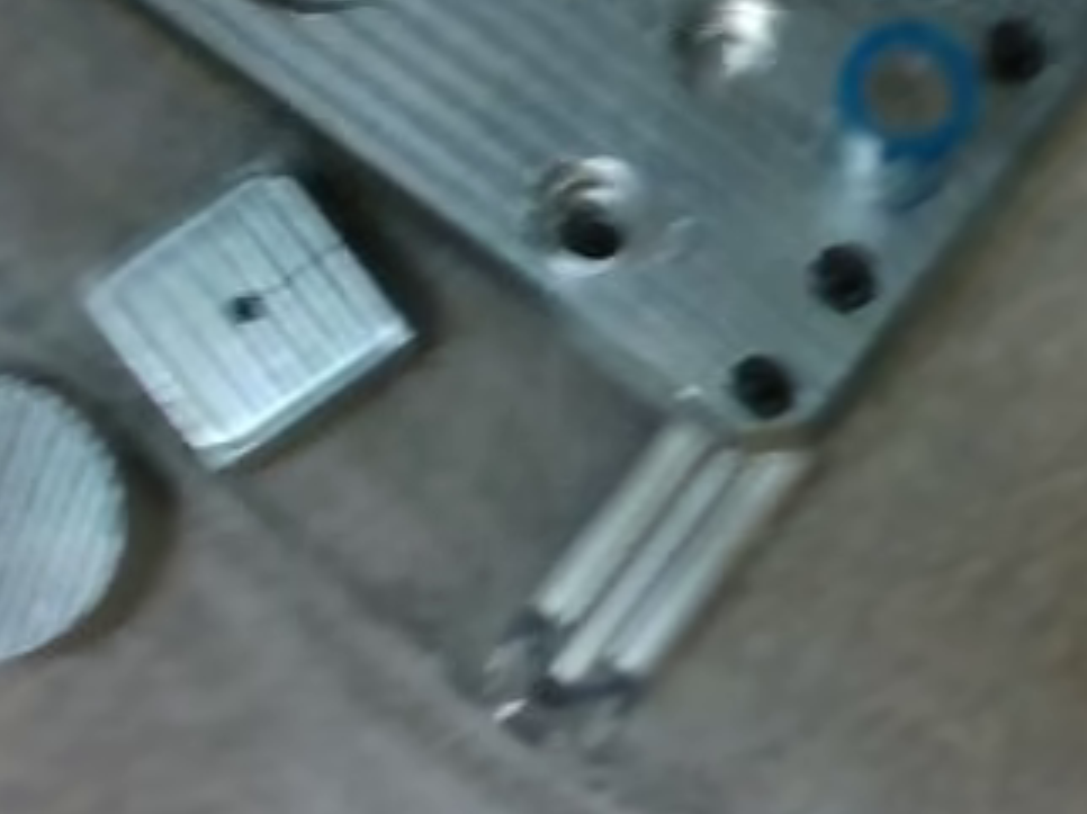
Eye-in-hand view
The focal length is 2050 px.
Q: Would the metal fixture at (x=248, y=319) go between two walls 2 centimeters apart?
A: no
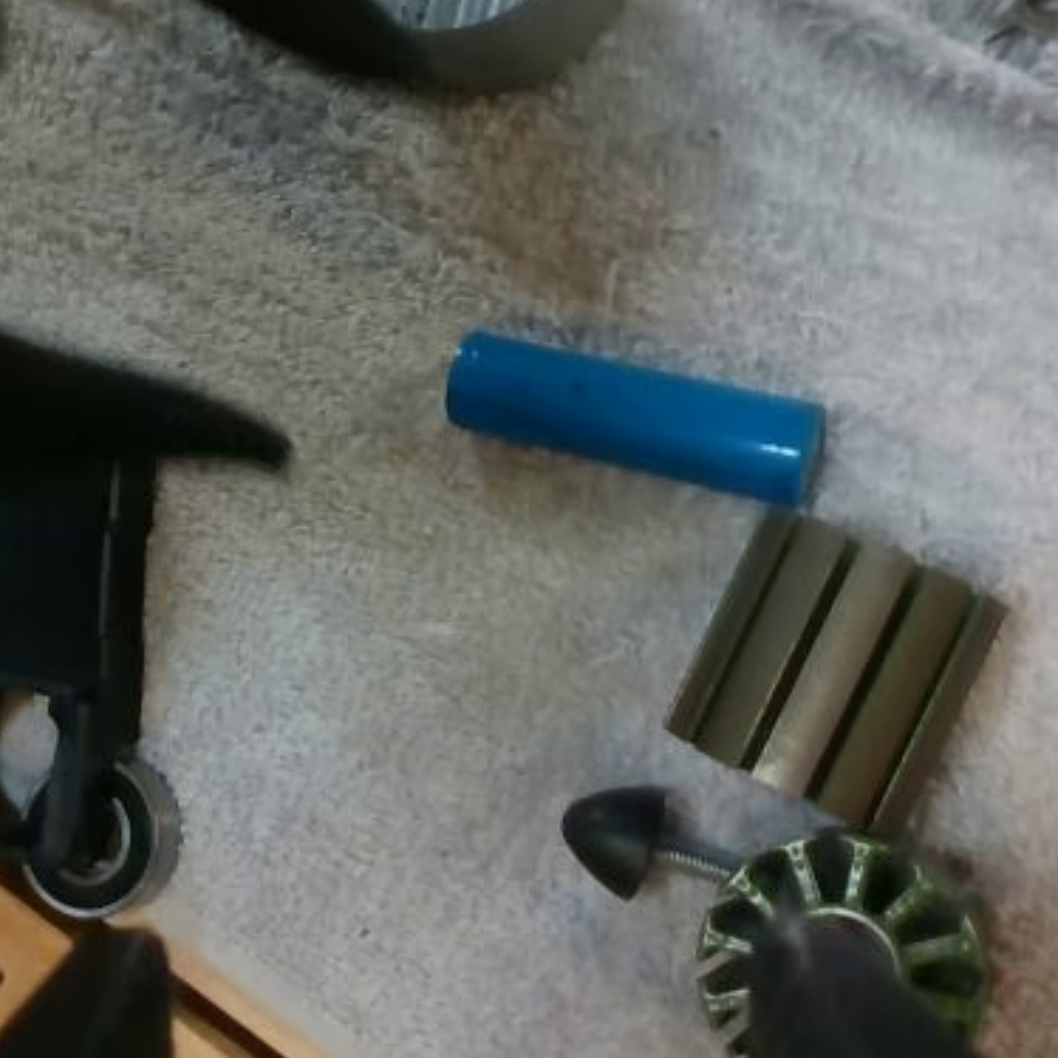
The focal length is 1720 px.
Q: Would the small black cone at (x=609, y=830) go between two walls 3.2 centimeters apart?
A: yes
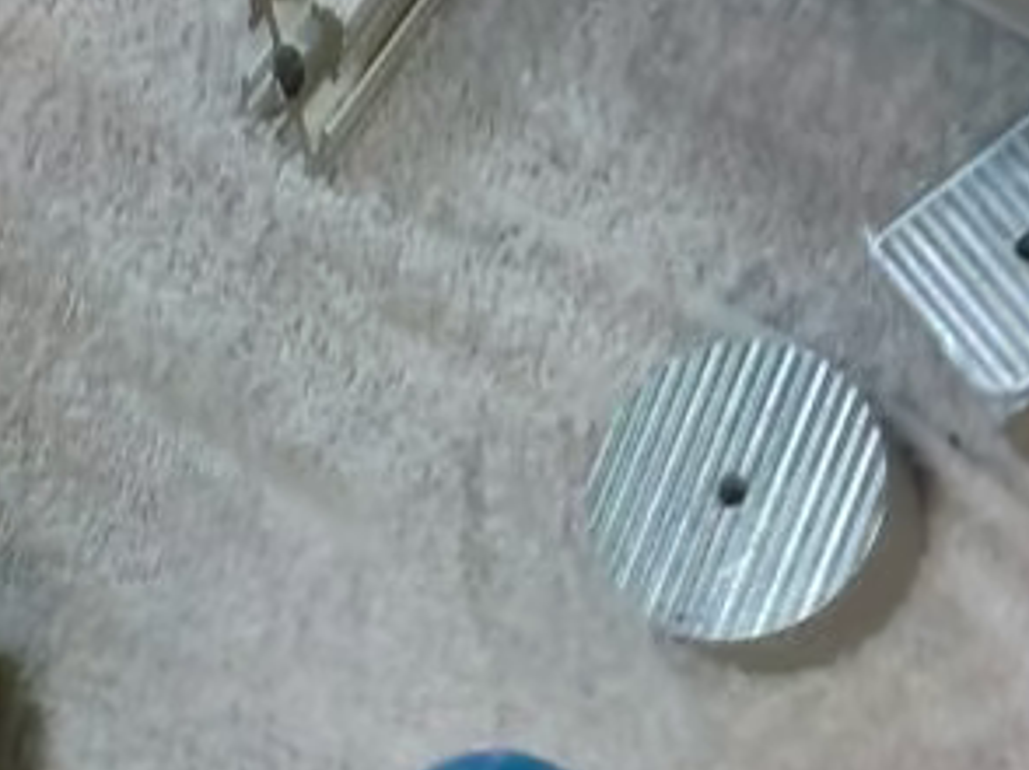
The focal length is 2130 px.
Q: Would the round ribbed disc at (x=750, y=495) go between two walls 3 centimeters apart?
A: no
